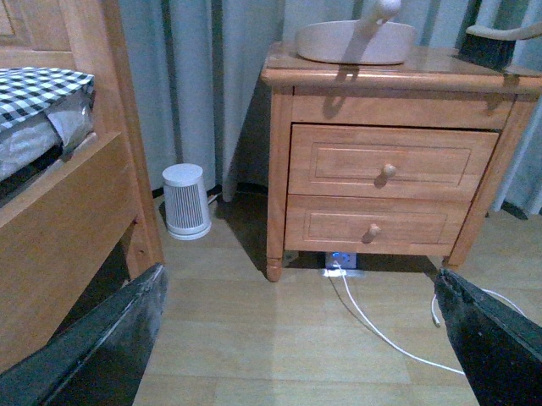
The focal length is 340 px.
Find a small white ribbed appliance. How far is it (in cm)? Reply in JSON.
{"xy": [187, 207], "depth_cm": 89.6}
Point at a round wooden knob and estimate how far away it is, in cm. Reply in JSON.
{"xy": [388, 171], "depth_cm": 65.6}
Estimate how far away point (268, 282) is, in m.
0.817
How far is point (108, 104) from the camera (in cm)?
52.3
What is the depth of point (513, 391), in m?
0.072
